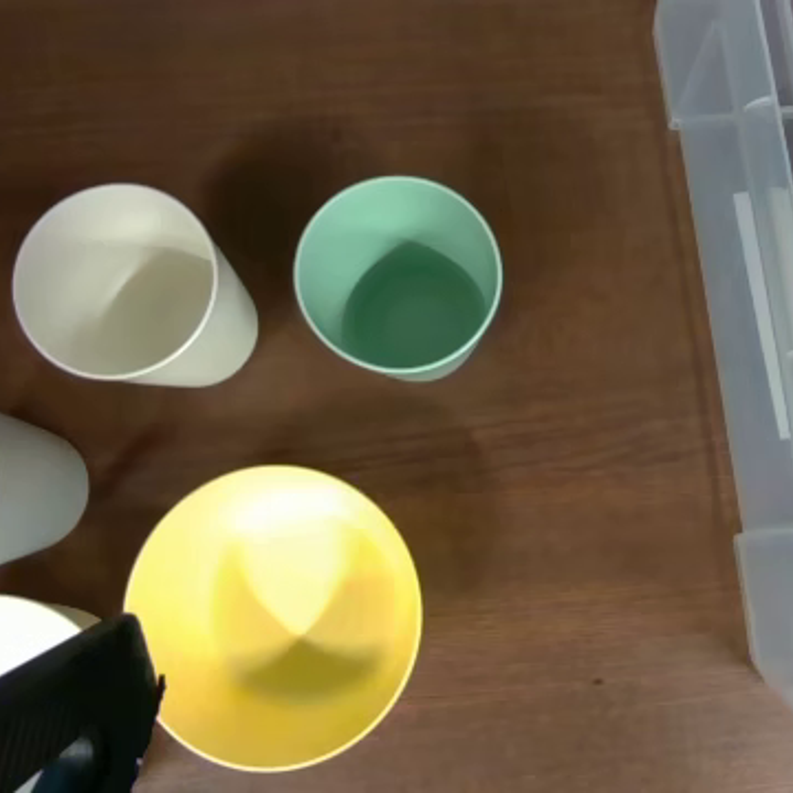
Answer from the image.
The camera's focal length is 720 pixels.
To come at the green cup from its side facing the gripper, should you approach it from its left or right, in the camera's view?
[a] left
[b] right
b
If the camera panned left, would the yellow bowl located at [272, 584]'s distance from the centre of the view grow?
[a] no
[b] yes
a
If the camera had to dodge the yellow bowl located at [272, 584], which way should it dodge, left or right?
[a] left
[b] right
b
